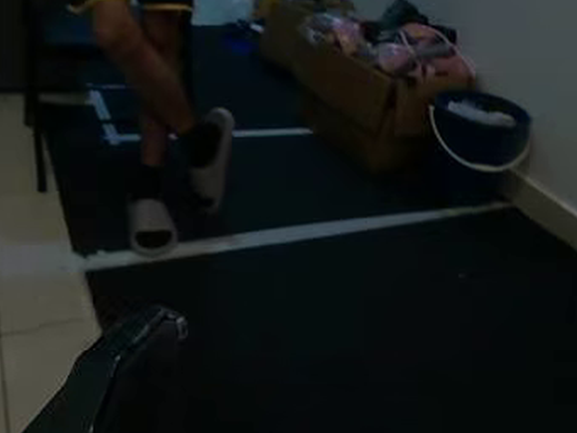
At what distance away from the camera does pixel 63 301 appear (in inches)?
51.45

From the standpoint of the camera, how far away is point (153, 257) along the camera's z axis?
1.455 m

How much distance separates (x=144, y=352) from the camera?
96 mm

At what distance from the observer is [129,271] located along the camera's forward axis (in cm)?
140.8

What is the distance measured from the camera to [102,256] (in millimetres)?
1433

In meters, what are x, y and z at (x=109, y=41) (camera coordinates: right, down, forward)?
(-0.336, -0.329, 1.311)

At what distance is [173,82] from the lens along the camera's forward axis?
1443 mm

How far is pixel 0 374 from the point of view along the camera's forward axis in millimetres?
1144

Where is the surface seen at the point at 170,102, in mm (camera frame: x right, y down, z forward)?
(-245, -237, 1450)

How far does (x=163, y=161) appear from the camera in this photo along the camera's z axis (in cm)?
156.0

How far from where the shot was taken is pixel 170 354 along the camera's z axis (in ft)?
0.353

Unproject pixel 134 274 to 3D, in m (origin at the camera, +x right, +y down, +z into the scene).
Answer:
(-0.307, 0.118, 1.400)
